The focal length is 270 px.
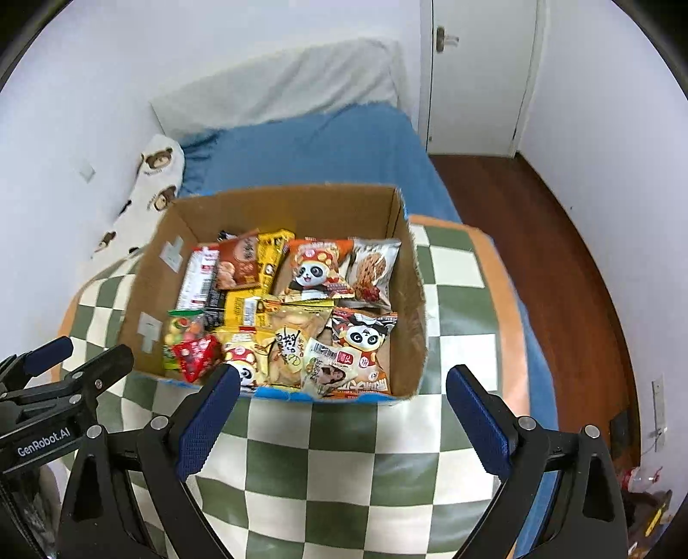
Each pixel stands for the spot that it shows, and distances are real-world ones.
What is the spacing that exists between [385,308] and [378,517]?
274mm

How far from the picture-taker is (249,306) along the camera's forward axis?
13.06 inches

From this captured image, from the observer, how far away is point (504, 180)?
5.266 feet

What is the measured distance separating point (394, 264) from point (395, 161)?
2.866 ft

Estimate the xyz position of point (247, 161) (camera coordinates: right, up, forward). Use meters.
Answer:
(-0.478, 0.651, 1.150)

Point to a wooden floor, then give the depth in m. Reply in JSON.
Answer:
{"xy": [537, 241], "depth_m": 1.323}

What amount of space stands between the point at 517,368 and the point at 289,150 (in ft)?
4.161

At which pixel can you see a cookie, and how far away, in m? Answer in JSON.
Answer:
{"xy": [371, 268], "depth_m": 0.312}

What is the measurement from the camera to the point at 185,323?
31.4cm

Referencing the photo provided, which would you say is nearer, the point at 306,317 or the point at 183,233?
the point at 306,317

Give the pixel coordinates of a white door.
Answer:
(477, 72)

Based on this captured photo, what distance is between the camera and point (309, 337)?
29.9cm

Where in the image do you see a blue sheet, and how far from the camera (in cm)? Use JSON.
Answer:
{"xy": [326, 146], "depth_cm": 112.1}

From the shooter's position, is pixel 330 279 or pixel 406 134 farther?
pixel 406 134

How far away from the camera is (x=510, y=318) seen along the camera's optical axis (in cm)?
32.6

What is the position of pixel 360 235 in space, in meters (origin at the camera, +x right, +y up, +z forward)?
(0.026, 0.087, 0.403)

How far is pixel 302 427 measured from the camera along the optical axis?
29.4cm

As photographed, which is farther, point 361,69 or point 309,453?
point 361,69

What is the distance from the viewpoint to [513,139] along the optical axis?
1.606 meters

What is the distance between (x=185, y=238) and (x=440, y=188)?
2.985 ft

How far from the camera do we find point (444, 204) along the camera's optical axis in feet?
2.918

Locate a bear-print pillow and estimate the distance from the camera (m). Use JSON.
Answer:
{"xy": [155, 188], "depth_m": 1.038}
